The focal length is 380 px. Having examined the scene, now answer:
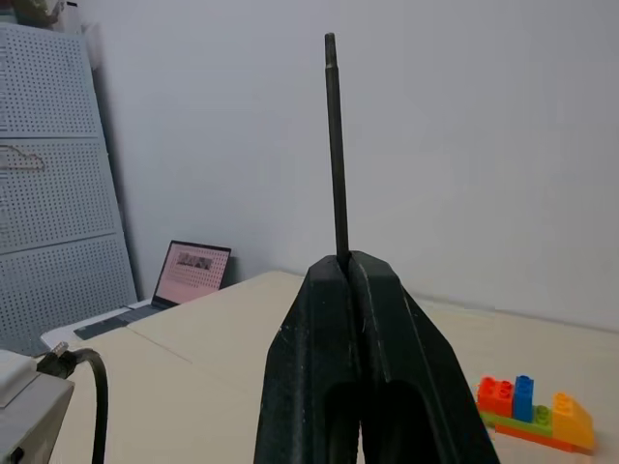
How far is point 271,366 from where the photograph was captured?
0.212 ft

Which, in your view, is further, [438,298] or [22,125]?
[22,125]

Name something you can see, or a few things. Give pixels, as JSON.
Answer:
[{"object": "wall", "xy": [502, 145]}]

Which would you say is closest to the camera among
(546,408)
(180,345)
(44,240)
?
(546,408)

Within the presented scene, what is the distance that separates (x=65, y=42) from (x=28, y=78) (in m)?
0.165

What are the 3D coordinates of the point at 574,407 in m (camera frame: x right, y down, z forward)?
(0.245, 0.156, 0.340)

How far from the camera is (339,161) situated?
0.097 metres

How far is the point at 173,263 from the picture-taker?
1098mm

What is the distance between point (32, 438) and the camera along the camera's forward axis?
0.127 m

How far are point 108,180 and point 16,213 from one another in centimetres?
27.8

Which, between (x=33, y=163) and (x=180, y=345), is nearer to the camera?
(x=180, y=345)

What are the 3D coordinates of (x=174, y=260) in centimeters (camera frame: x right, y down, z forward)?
(-37.4, 7.7, 110.2)

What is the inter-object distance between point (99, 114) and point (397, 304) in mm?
1405

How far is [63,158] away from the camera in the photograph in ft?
3.798

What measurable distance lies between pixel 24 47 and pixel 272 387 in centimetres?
138.8

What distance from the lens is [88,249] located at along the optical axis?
4.033ft

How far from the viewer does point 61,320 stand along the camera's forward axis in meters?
1.180

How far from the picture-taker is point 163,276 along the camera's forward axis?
111.0 cm
